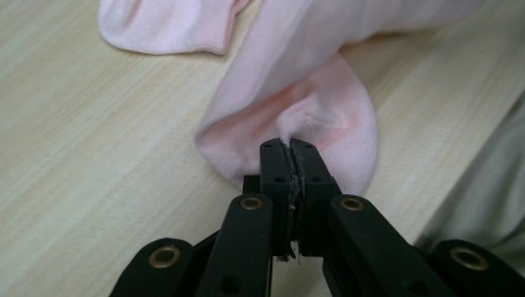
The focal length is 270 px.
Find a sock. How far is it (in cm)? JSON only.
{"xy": [157, 27], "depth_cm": 13.5}
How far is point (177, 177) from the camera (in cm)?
11.6
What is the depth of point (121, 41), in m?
0.134
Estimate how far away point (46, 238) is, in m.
0.111
